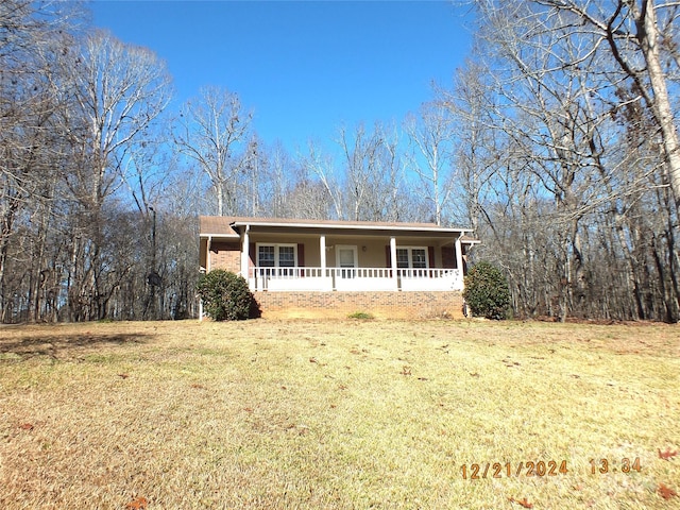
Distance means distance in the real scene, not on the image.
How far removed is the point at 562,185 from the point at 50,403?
762 inches

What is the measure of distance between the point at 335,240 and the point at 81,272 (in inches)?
528

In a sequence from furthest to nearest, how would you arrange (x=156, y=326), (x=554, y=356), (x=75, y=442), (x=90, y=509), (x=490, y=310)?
(x=490, y=310), (x=156, y=326), (x=554, y=356), (x=75, y=442), (x=90, y=509)

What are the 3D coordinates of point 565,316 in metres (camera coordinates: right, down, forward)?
(8.48, 2.29, 15.29)

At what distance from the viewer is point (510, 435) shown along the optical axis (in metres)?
4.07

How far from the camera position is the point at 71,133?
27.5 ft

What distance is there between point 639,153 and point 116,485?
11.6m

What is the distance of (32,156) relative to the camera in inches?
286

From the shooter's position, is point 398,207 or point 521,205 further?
point 398,207

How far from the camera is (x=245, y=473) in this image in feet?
10.5

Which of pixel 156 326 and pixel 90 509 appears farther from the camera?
pixel 156 326

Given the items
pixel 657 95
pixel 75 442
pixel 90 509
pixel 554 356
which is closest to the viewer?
pixel 90 509

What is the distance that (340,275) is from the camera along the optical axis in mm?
15773

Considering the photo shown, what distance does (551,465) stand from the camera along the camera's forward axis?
3502 mm

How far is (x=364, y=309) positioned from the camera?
15.2 metres

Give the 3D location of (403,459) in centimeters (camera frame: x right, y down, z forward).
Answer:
(55, 178, 354)

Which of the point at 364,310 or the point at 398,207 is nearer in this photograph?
the point at 364,310

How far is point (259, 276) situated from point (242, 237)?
5.78 feet

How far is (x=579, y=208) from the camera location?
32.1 ft

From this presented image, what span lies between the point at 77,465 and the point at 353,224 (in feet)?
44.8

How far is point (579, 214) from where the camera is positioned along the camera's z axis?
9.70 metres

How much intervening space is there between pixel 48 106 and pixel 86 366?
4.92 m

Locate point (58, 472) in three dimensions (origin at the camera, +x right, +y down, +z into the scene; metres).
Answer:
(-2.05, 1.59, 2.97)
